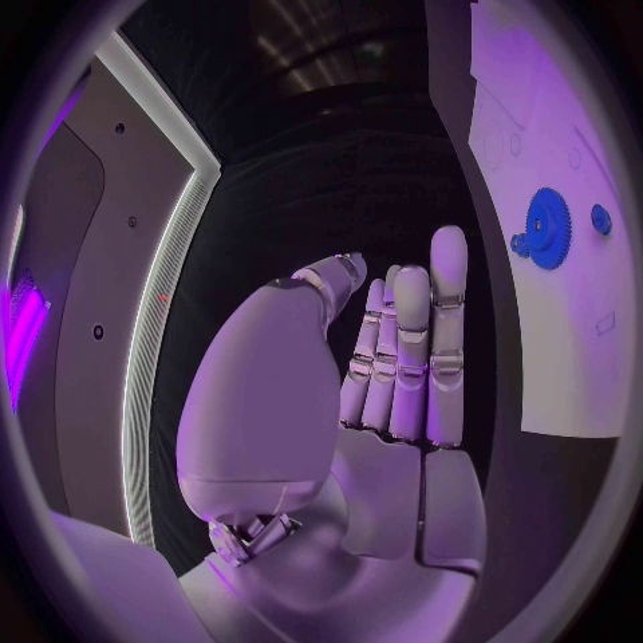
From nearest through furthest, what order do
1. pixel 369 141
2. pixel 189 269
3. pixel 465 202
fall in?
1. pixel 465 202
2. pixel 369 141
3. pixel 189 269

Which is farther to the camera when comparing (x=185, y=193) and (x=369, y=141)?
(x=185, y=193)

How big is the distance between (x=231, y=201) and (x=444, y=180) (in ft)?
3.999

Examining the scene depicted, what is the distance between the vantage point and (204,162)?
1150 mm

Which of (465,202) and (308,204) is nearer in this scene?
(465,202)

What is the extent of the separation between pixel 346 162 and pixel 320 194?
19.5 cm

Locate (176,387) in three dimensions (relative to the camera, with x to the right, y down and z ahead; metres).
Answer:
(-0.923, 0.329, 0.884)

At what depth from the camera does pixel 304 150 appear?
877 millimetres

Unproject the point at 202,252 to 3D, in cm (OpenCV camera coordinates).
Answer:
(-80.3, -36.9, 101.6)

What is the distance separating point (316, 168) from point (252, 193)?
0.424 metres

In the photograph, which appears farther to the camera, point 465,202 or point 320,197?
point 320,197

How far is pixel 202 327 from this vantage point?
86.3 cm

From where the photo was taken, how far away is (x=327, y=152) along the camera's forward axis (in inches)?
31.87

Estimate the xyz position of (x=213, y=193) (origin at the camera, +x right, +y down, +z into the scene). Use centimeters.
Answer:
(-89.6, -83.5, 117.6)

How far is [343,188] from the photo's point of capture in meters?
0.719

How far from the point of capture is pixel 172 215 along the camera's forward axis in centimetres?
103.1

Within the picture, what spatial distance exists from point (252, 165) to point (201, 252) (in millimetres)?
601

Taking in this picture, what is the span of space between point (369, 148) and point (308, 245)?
520mm

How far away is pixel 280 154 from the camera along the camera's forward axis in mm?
951

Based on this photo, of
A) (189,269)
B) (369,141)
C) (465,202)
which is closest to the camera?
(465,202)

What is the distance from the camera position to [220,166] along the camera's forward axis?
1.247 m

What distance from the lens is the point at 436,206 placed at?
1.812 feet

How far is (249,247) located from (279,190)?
294 millimetres
